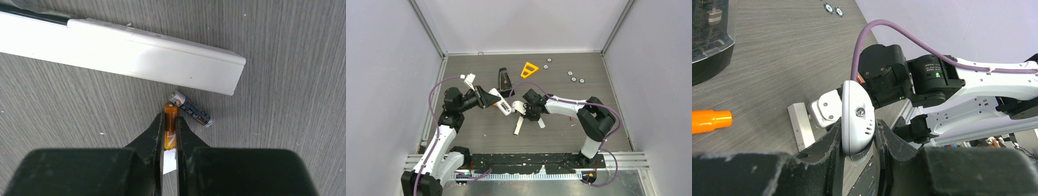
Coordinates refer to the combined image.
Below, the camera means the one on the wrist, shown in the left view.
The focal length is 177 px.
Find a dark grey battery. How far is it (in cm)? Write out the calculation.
Pixel: (191, 109)
Edges: (171, 93), (211, 124)
Apparent span = √((211 − 171)² + (124 − 93)²) = 51 px
Real span ≈ 4.2 cm
Depth = focal length × real span ÷ apparent span = 177 × 4.2 ÷ 51 = 14.6 cm
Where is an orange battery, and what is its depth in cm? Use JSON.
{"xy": [171, 116], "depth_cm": 13.8}
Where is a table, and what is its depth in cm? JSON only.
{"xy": [285, 61], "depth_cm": 13.6}
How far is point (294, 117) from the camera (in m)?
0.16
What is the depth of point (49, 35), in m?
0.09
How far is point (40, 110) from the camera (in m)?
0.14
